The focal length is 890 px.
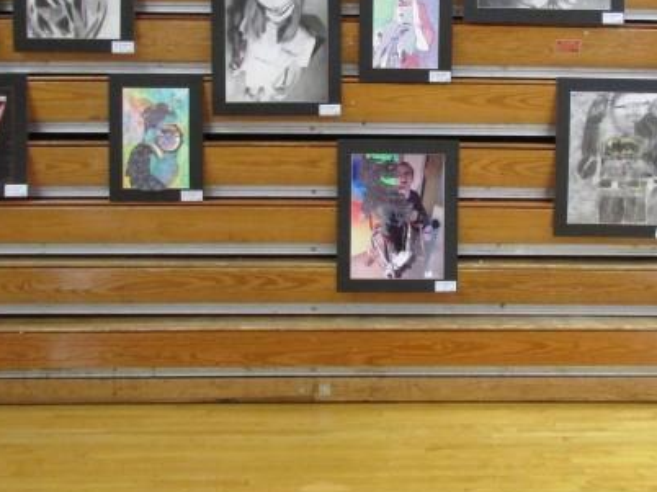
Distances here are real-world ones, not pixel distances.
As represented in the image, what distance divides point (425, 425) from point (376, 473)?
15.1 inches

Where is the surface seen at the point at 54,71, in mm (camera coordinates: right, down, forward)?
(-978, -637, 3287)

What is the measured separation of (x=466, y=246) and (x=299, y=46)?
0.94 metres

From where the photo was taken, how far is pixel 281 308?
3.35 meters

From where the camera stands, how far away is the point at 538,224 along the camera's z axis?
3.21 m

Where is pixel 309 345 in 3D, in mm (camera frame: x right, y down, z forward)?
(-59, 347, 3296)

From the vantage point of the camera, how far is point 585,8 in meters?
3.03

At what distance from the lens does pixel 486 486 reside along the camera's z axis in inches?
106

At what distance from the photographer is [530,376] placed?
10.7ft

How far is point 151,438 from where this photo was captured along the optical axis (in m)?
3.10

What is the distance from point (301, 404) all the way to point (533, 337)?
0.87 m

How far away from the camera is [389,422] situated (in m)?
3.16

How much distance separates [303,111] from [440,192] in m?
0.57

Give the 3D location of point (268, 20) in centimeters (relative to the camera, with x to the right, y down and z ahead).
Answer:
(-21, -80, 312)

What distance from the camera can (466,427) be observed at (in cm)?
310

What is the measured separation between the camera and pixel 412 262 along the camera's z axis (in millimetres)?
3254

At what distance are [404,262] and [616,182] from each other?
823 mm

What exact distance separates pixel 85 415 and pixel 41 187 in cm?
82
